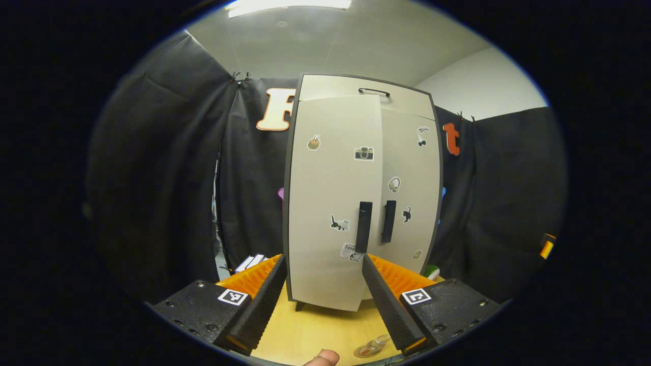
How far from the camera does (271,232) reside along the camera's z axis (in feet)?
2.587

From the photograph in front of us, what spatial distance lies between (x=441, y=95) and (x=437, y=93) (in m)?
0.091

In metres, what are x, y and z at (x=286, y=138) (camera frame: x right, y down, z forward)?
(-0.189, -0.265, 0.756)

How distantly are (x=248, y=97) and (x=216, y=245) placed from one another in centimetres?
97.6

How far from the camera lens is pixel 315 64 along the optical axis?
1635mm

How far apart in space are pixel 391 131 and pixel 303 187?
331 mm

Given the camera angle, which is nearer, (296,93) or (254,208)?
(296,93)

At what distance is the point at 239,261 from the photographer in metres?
0.748

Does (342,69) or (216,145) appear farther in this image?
(342,69)

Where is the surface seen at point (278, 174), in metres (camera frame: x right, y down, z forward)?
(-0.223, -0.062, 0.775)

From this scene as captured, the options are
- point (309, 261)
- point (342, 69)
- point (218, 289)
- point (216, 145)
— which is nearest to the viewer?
point (218, 289)

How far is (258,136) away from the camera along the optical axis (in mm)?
754

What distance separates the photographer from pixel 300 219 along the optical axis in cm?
43.8

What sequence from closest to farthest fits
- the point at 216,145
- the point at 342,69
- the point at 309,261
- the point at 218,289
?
the point at 218,289, the point at 309,261, the point at 216,145, the point at 342,69

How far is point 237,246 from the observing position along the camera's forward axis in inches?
29.18

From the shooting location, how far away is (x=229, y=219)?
72.5cm

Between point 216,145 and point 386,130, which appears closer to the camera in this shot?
point 386,130

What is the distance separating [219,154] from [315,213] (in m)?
0.638

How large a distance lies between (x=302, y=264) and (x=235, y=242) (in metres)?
0.522

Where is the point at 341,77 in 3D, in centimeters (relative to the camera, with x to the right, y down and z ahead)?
(6.0, -42.9, 45.0)

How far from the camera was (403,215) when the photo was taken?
1.489 ft

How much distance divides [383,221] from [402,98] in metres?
0.478

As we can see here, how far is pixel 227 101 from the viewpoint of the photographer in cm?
65.4
